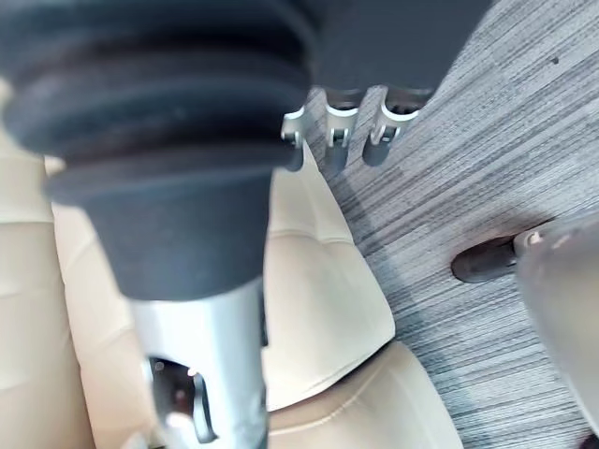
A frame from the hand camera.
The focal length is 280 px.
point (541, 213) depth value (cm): 45.8
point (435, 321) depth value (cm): 54.7
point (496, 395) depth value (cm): 49.4
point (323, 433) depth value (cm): 28.5
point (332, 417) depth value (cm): 29.1
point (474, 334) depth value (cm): 51.4
